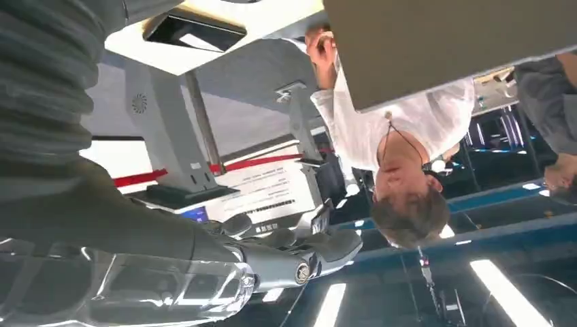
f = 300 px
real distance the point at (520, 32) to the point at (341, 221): 774.0 cm
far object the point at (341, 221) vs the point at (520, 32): the point at (341, 221)
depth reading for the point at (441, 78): 23.1 cm
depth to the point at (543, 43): 20.7 cm
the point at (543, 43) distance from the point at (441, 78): 6.7 cm
